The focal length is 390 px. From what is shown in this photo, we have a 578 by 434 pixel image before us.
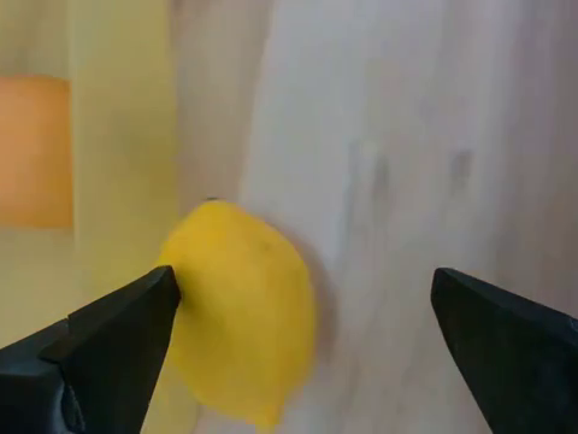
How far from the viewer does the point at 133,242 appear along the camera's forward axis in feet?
0.462

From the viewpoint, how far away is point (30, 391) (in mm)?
50

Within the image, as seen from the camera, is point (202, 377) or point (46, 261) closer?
point (202, 377)

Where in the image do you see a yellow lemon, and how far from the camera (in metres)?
(240, 315), 0.108 metres

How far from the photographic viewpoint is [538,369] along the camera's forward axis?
0.072 m

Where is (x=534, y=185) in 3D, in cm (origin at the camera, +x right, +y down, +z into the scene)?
(8.3, -1.1, 13.6)

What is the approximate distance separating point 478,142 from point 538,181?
0.91 inches

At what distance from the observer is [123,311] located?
3.01 inches

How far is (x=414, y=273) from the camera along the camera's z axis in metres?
0.140

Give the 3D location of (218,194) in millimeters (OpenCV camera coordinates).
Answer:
(-29, -9, 159)

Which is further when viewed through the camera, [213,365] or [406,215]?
[406,215]

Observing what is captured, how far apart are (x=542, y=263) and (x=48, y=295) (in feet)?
0.643

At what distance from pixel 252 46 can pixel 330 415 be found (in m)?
0.149

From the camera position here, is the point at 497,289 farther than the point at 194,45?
No

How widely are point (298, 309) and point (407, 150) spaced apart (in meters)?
0.072

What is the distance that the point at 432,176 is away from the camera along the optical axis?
0.470 ft

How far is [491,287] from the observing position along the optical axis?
93 millimetres

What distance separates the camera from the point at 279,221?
6.00 inches
